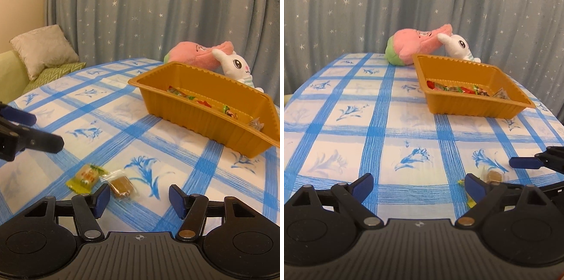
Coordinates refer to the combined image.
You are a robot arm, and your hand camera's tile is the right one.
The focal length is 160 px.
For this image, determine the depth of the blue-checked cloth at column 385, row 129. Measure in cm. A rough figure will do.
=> 26
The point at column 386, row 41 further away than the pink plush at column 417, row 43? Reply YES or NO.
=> YES
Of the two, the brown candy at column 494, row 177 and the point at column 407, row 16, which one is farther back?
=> point at column 407, row 16
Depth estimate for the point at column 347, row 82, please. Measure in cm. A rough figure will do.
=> 36
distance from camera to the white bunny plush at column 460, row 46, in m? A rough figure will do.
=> 0.44
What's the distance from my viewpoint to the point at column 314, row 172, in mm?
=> 173
